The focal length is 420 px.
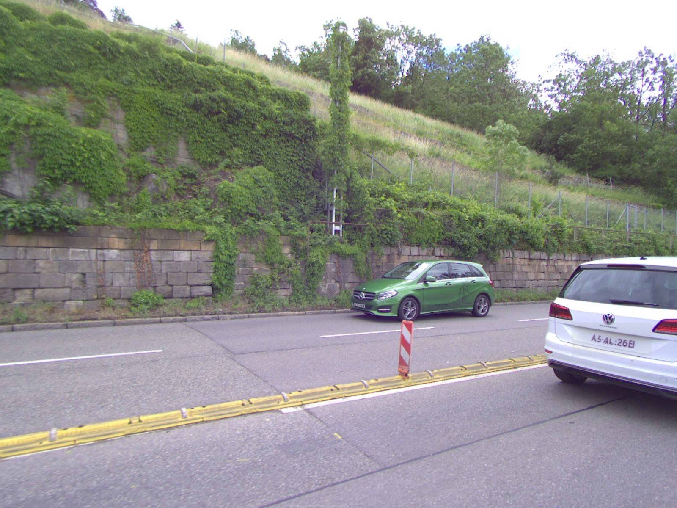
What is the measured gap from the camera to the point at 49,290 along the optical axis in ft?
29.0

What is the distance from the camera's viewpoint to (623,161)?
41.0m

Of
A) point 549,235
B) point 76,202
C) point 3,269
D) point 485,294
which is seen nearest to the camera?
point 3,269

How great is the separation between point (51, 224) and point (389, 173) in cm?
1199

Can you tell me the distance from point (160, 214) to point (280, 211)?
4.12 metres

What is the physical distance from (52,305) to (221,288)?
393cm

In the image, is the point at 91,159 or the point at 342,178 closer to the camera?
the point at 91,159

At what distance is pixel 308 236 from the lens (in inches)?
513

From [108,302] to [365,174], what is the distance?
10.6 meters

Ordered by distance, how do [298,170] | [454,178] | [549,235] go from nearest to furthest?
1. [298,170]
2. [549,235]
3. [454,178]

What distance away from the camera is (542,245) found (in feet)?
60.5

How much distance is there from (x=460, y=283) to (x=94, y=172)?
9.92 metres

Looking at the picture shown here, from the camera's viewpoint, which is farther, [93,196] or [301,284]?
[301,284]

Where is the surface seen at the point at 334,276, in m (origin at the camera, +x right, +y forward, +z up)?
(-0.15, 12.82, -0.66)

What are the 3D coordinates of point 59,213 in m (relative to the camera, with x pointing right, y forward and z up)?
(-6.13, 8.86, 0.86)

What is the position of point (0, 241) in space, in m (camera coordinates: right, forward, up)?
(-7.14, 8.45, 0.26)

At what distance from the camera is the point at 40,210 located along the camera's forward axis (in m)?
8.75

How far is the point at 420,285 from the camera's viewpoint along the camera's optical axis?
429 inches

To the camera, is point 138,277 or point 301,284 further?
point 301,284

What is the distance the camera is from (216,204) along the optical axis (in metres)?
11.8

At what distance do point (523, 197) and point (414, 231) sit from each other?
1347 centimetres

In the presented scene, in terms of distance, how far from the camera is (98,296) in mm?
9326

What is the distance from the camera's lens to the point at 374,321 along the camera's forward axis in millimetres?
10073
